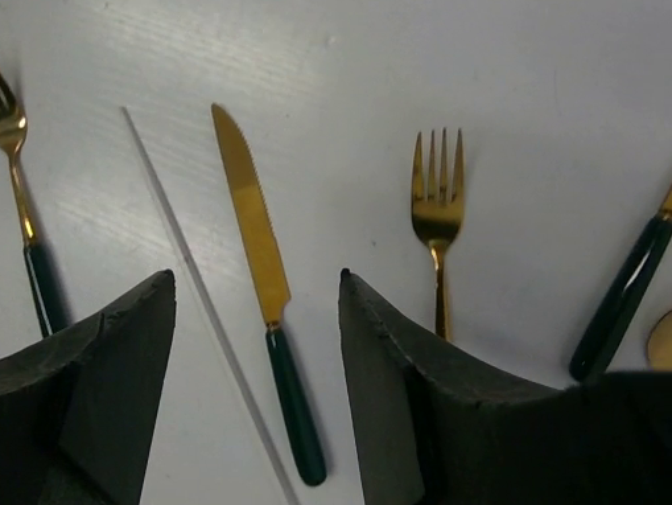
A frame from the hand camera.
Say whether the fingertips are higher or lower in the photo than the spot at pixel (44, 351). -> higher
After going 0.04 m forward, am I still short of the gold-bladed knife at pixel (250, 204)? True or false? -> true
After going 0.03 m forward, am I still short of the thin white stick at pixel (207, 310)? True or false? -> true
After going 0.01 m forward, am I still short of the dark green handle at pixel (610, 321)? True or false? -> true
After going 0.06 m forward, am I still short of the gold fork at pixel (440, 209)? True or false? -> true
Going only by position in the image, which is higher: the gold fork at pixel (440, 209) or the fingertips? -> the gold fork at pixel (440, 209)
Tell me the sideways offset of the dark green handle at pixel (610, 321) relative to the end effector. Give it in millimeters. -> right: 157 mm
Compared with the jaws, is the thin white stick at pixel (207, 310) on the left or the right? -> left
